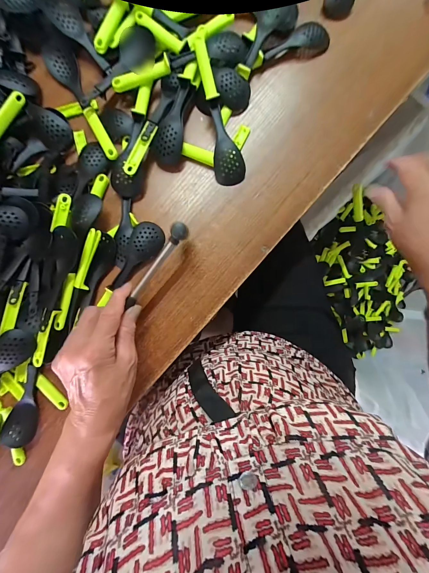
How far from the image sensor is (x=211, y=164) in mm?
341

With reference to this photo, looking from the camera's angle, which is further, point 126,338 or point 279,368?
point 279,368

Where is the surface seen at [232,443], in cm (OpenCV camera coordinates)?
(1.6, 13.7, 22.4)

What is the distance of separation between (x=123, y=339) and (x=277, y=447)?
0.182m

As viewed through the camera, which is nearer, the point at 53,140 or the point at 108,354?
the point at 108,354

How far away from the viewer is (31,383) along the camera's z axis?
332 mm

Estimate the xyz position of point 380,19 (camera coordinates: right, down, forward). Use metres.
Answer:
(0.226, -0.364, 0.348)

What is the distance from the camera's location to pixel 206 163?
341mm

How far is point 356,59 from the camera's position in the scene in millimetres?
348

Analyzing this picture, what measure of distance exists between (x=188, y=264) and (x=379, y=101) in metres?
0.335

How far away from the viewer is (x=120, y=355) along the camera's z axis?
0.270 meters

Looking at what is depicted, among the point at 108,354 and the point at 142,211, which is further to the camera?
the point at 142,211

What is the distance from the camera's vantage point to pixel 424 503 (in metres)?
0.161

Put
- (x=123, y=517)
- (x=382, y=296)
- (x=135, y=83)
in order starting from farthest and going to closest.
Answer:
(x=382, y=296) → (x=135, y=83) → (x=123, y=517)

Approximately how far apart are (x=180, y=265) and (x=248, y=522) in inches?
10.35

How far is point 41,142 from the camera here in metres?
0.347

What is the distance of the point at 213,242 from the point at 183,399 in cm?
20.3

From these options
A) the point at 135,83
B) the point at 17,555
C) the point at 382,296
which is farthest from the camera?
the point at 382,296

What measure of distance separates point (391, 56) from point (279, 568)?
21.64 inches

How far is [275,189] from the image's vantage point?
0.341 m

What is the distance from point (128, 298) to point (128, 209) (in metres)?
0.124

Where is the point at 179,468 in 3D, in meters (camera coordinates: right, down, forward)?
(-0.029, 0.152, 0.214)

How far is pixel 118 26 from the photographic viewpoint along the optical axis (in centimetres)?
33.4
